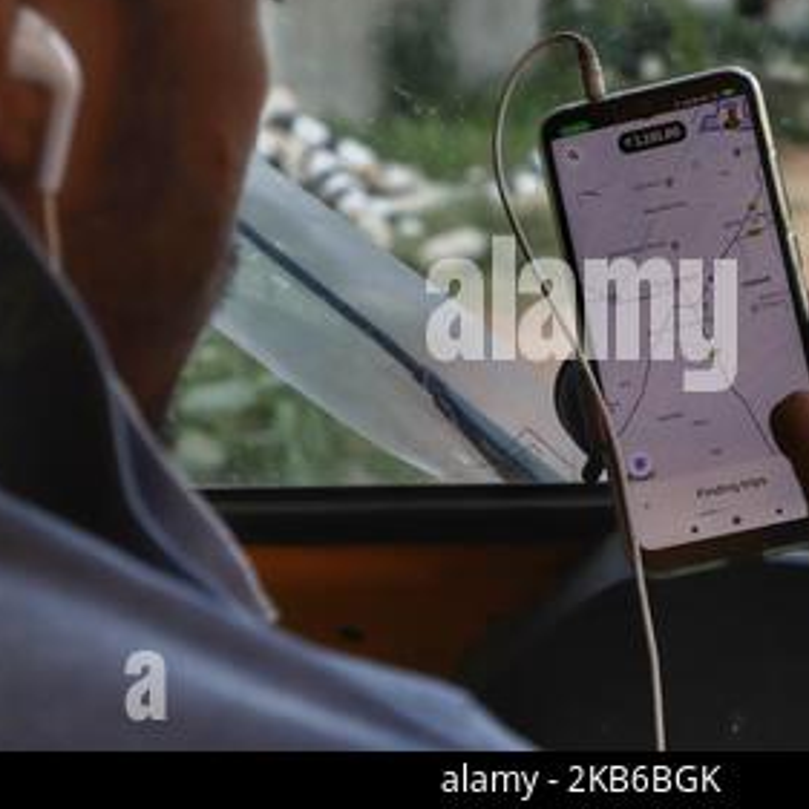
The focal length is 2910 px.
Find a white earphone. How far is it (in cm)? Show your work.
Pixel: (61, 122)
Endpoints: (33, 10), (61, 266)
Span in pixels = sqrt((61 - 33)^2 + (266 - 10)^2) = 258 px
True span ≈ 6.4 cm
Distance from the camera = focal length * true span / span in pixels = 2910 * 6.4 / 258 = 72.2 cm
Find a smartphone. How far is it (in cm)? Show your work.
Pixel: (686, 318)
Endpoints: (657, 87), (721, 559)
Span in pixels = sqrt((721 - 657)^2 + (559 - 87)^2) = 476 px
True span ≈ 14.6 cm
Distance from the camera = focal length * true span / span in pixels = 2910 * 14.6 / 476 = 89.3 cm
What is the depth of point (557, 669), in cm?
98.4
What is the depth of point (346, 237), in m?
1.02
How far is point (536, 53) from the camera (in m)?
0.93
